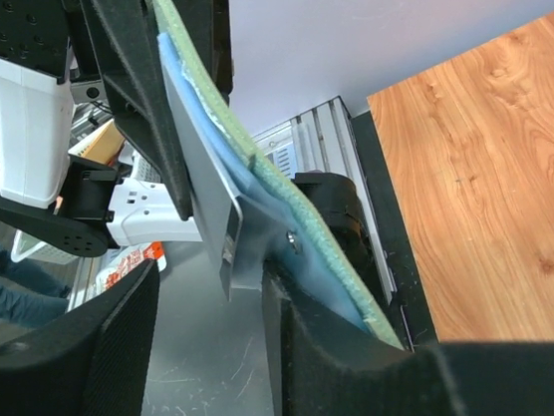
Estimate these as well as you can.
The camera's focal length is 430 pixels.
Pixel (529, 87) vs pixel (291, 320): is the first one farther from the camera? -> yes
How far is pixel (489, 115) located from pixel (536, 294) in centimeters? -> The real-world distance between pixel (489, 115) and pixel (536, 294) is approximately 24.0 cm.
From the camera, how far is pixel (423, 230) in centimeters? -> The estimated depth of pixel (423, 230) from the camera is 52.4 cm.
